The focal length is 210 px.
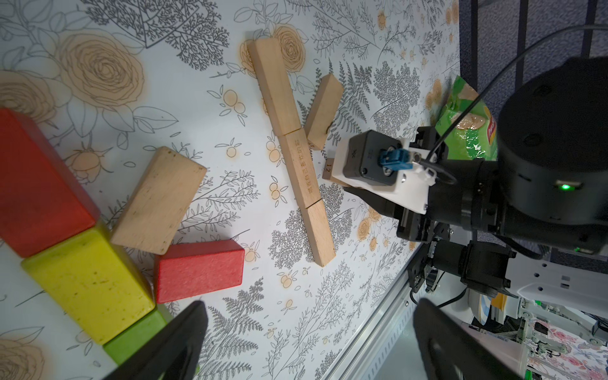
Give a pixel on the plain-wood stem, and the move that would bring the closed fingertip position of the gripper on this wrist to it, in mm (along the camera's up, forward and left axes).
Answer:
[298,165], offset (72, 119, 9)

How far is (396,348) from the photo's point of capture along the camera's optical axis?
429 millimetres

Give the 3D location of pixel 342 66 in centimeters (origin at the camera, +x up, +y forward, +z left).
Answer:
(13.9, 26.0, -4.3)

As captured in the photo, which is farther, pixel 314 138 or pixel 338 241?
pixel 338 241

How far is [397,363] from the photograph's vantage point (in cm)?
43.9

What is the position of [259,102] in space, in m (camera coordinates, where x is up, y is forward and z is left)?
(0.075, 0.197, 0.044)

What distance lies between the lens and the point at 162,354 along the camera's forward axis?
0.072 m

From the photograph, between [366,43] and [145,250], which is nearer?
[145,250]

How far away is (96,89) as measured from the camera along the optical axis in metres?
0.130

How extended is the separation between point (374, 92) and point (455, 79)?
28.1 centimetres

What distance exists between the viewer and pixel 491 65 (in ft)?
1.700

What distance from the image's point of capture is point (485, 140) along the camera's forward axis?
399 millimetres

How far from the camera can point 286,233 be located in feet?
0.760

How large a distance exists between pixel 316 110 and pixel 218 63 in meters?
0.100

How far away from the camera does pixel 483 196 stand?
0.171m

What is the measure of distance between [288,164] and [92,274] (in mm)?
156

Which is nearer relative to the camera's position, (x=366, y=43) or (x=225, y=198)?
(x=225, y=198)
